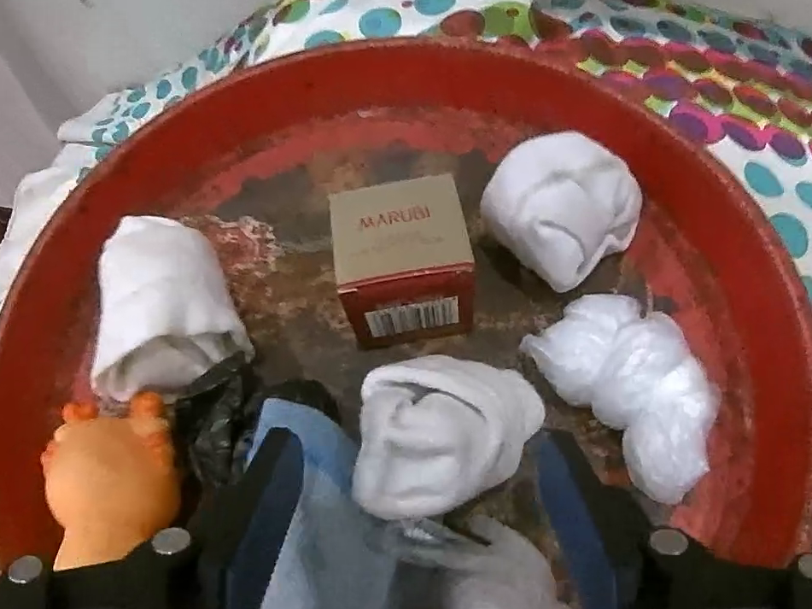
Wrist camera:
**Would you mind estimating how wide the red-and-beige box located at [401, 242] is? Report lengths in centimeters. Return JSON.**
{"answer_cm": 4.3}

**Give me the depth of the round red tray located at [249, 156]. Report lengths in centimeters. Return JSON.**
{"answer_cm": 25.1}

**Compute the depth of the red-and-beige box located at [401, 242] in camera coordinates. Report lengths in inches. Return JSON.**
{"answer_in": 6.6}

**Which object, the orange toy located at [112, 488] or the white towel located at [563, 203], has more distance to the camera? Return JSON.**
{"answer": "white towel"}

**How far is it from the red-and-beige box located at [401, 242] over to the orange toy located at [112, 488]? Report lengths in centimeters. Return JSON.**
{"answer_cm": 12.3}

